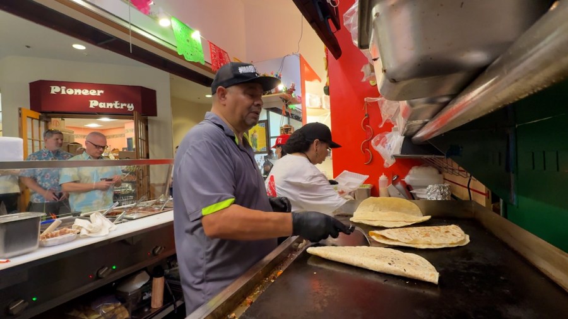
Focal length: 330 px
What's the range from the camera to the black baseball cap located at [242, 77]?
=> 1.041 m.
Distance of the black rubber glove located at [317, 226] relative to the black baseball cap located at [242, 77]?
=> 0.521 m.
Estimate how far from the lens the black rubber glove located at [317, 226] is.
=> 0.933 m.
